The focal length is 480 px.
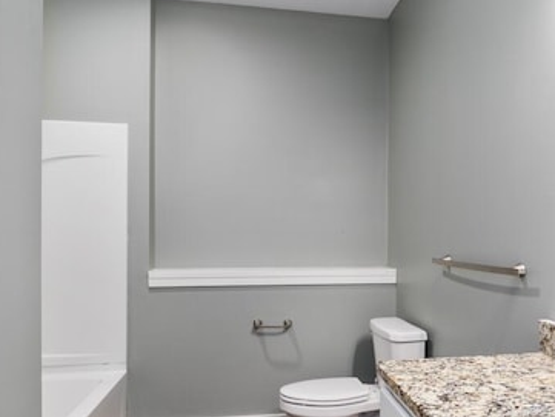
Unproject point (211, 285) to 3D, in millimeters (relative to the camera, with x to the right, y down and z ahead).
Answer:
(-371, 450, 2817)

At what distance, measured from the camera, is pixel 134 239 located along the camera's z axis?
274 cm

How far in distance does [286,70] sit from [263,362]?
1.79 meters

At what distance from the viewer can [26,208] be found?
1.17 metres

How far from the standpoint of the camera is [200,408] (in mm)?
2795

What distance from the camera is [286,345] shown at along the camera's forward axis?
2851 mm

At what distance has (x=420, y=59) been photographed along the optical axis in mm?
2491

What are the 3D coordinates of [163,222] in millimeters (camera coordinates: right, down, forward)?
(-654, 87, 2911)

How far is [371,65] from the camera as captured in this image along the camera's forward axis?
122 inches

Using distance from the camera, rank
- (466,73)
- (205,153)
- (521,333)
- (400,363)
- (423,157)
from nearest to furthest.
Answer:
(400,363), (521,333), (466,73), (423,157), (205,153)

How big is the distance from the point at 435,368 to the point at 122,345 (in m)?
2.01

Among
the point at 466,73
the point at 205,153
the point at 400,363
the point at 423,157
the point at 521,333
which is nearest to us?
the point at 400,363

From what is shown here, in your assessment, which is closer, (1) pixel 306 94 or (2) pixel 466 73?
(2) pixel 466 73

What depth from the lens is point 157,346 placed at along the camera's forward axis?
2.78m

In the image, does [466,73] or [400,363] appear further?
[466,73]

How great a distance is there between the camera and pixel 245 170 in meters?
2.97

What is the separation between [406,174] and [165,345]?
66.3 inches

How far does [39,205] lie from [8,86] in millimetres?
322

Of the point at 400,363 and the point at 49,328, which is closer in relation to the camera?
the point at 400,363

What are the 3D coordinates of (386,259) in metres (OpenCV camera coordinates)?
(0.71, 0.33, 3.01)

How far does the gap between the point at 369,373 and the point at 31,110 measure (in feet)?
7.81

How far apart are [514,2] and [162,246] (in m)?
2.19

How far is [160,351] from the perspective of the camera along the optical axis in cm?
278
